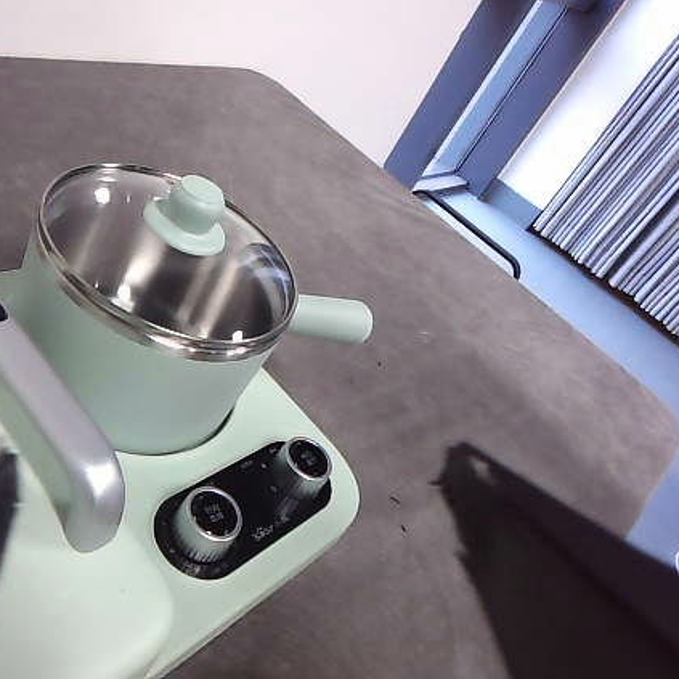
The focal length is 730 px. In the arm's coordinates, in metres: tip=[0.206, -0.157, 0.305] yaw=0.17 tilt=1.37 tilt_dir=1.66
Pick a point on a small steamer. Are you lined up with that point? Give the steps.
Small steamer: pixel (134, 366)
Going straight down, the gripper lands: below the image
Error right in the image ≈ 0.001 m
Error up in the image ≈ 0.202 m
Image right, in the arm's axes = (cos(yaw), sin(yaw)) = (cos(0.17), sin(0.17)) = (0.986, 0.169)
Image up, in the arm's axes = (-sin(yaw), cos(yaw)) = (-0.169, 0.986)
Move = error right × image right + error up × image up = 0.001 × (0.986, 0.169) + 0.202 × (-0.169, 0.986) = (-0.033, 0.199) m
Target = tip + move = (0.206, -0.157) + (-0.033, 0.199) = (0.173, 0.042) m
Length of the move = √((-0.033)² + 0.199²) = 0.202 m
Lined up (within 0.02 m)? 0.202 ≥ 0.02, so no
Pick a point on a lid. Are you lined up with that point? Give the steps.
Lid: pixel (166, 254)
Going straight down, the gripper lands: below the image
Error right in the image ≈ 0.003 m
Error up in the image ≈ 0.264 m
Image right, in the arm's axes = (cos(yaw), sin(yaw)) = (cos(0.17), sin(0.17)) = (0.986, 0.169)
Image up, in the arm's axes = (-sin(yaw), cos(yaw)) = (-0.169, 0.986)
Move = error right × image right + error up × image up = 0.003 × (0.986, 0.169) + 0.264 × (-0.169, 0.986) = (-0.042, 0.261) m
Target = tip + move = (0.206, -0.157) + (-0.042, 0.261) = (0.164, 0.104) m
Length of the move = √((-0.042)² + 0.261²) = 0.264 m
Lined up (within 0.02 m)? 0.264 ≥ 0.02, so no
